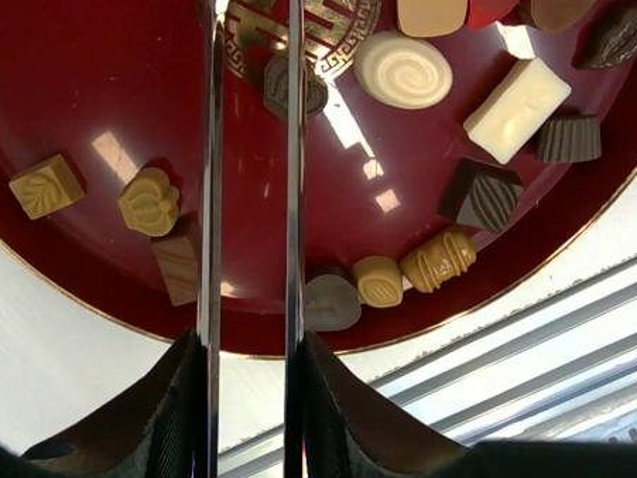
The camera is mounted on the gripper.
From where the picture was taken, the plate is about 217 mm away.
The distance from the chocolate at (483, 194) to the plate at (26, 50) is 193 mm.
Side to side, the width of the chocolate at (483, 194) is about 29 mm.
